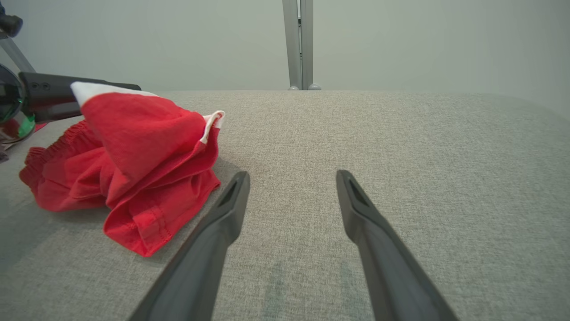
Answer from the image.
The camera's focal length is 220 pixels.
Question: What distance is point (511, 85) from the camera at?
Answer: About 49.9 centimetres.

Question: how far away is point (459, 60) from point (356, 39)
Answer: About 24.4 centimetres.

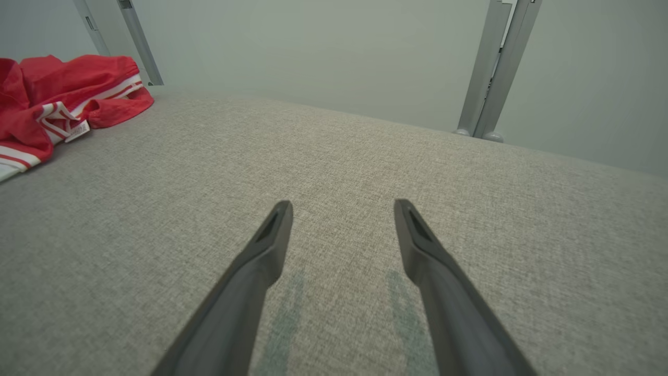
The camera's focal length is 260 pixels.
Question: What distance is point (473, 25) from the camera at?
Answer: About 39.7 centimetres.

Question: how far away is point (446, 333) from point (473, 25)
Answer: About 48.3 centimetres.

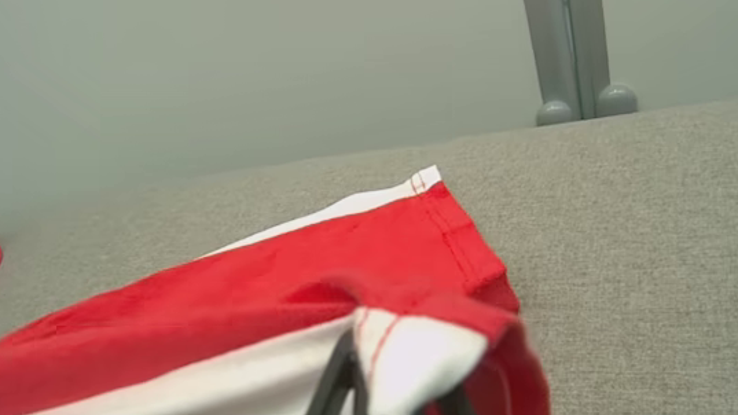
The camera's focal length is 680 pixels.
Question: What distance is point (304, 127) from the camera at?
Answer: About 76.4 centimetres.

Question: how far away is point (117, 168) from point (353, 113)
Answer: About 32.4 centimetres.

